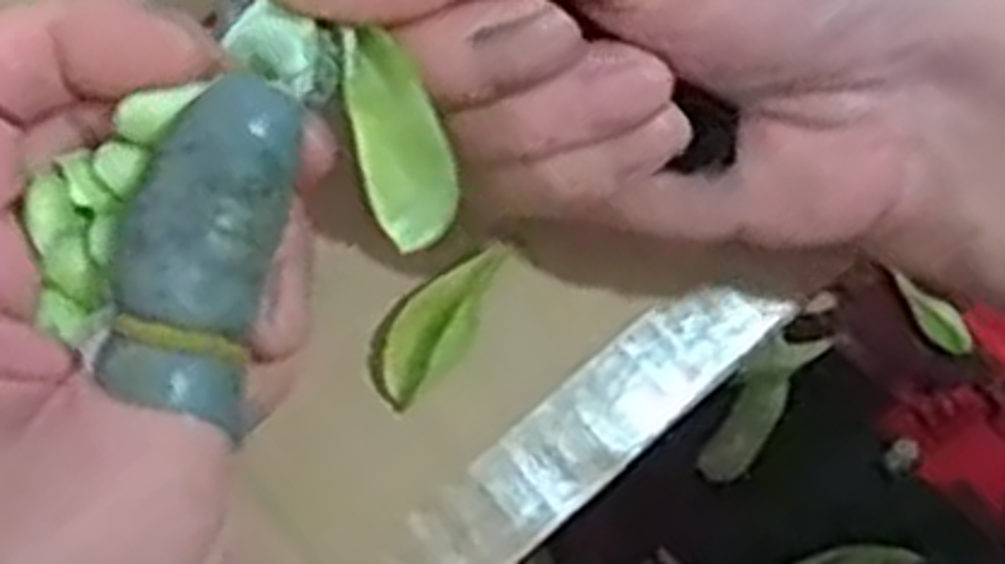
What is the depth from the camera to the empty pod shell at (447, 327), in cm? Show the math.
Edges: (374, 385), (507, 252)
Real size parallel to the image plane ≈ 3.5 cm
Apparent size = √((507 - 374)² + (385 - 252)²) = 188 px
Focal length ≈ 1640 px
Depth = focal length · real size / apparent size = 1640 · 3.5 / 188 = 30.5 cm
